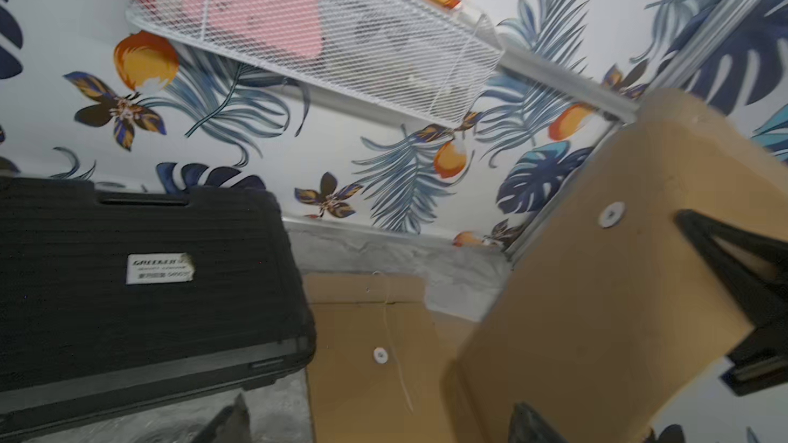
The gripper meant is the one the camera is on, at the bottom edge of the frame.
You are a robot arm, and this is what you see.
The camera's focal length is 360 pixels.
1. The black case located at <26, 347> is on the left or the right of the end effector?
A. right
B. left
B
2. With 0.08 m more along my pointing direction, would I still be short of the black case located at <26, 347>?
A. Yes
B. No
A
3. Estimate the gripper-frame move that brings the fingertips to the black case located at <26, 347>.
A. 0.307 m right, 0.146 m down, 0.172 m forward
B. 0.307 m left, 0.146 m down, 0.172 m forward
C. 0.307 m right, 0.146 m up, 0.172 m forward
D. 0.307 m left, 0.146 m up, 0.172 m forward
B
